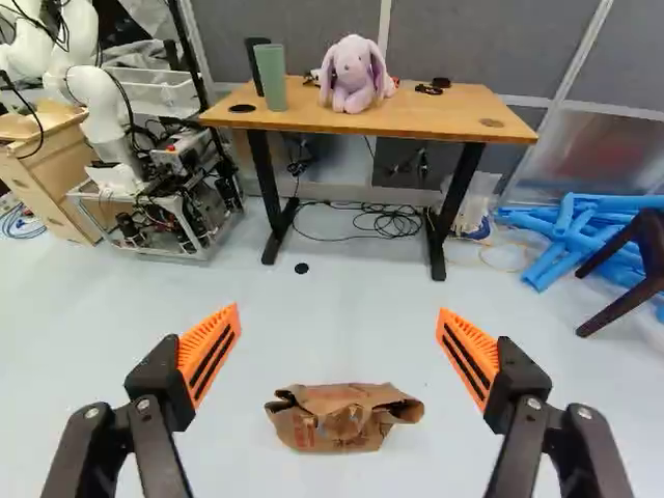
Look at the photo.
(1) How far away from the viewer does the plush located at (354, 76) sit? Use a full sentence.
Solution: The camera is separated from the plush located at (354, 76) by 30.3 inches.
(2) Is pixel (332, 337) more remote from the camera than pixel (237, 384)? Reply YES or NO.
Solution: YES
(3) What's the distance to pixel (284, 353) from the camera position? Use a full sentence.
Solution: The distance from the camera to pixel (284, 353) is 38.4 inches.
